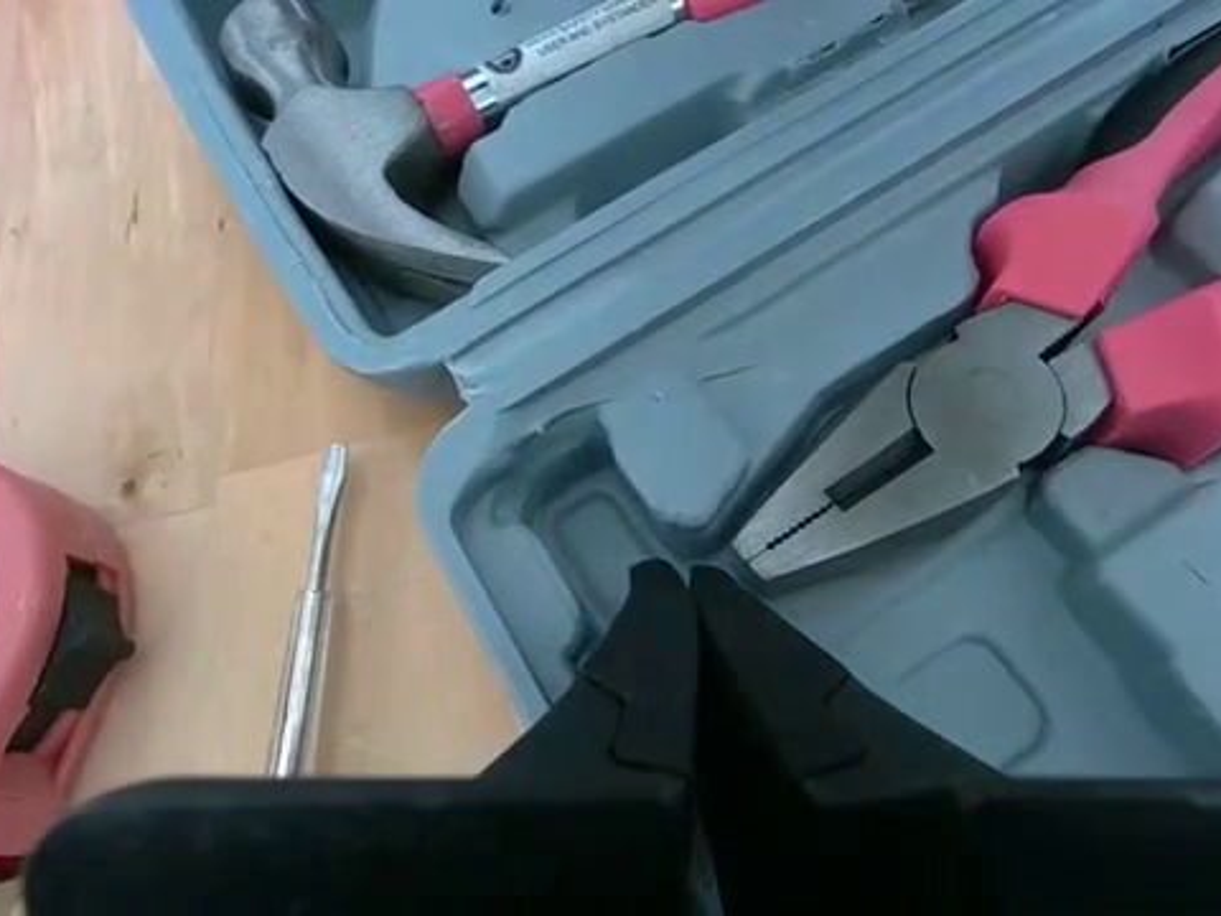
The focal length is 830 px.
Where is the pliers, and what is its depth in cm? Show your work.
Position in the image: (980, 410)
Edges: (1029, 196), (1203, 459)
Size in the image = sqrt((1203 - 1029)^2 + (459 - 196)^2) = 315 px
Physical size ≈ 4.3 cm
Depth = focal length * physical size / size in the image = 830 * 4.3 / 315 = 11.3 cm
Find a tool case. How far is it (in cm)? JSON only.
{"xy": [1156, 622], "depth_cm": 10.0}
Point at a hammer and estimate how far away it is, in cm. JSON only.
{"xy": [365, 143], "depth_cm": 13.2}
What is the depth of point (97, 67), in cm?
18.0
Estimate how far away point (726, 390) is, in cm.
11.3
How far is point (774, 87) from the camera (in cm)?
13.9
